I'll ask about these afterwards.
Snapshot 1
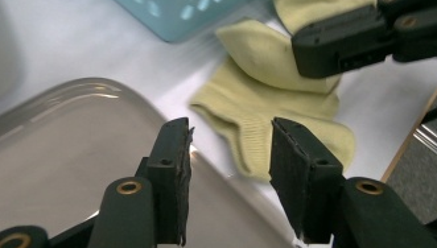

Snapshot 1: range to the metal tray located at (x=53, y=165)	13.4 centimeters
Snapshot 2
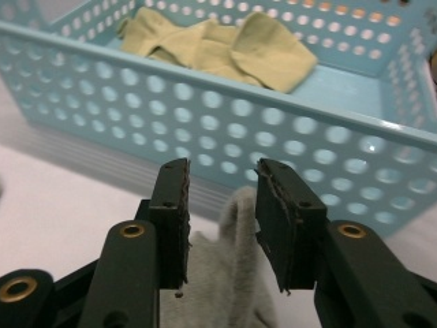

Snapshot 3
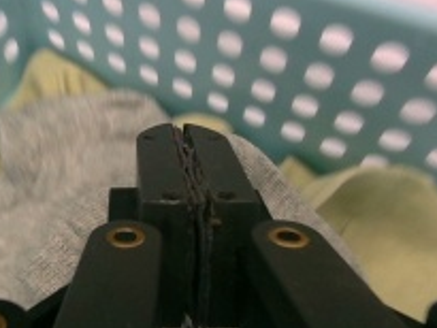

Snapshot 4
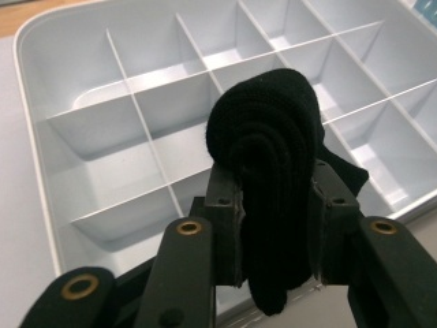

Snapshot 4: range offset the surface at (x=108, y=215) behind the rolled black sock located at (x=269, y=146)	10.5 centimeters
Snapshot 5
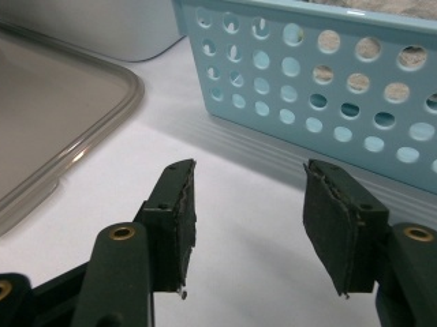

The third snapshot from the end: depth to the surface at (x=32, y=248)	12.7 centimeters
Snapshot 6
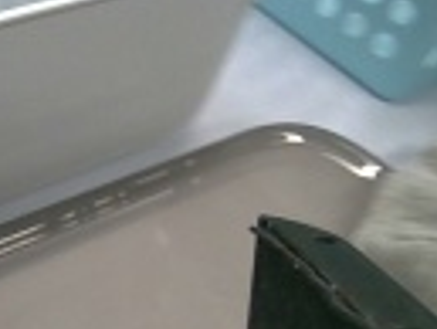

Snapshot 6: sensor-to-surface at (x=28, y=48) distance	18.1 centimeters
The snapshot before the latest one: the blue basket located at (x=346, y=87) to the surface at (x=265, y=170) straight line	6.0 centimeters
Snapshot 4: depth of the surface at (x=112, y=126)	23.9 centimeters
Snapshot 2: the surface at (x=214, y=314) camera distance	14.4 centimeters
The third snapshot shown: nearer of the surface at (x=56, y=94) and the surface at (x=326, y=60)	the surface at (x=326, y=60)
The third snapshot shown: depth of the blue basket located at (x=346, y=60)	14.3 centimeters
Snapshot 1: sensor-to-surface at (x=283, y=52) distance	15.8 centimeters
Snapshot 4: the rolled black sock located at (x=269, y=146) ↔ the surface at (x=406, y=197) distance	22.0 centimeters
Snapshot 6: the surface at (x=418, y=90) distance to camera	34.2 centimeters
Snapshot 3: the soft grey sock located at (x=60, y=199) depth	14.0 centimeters
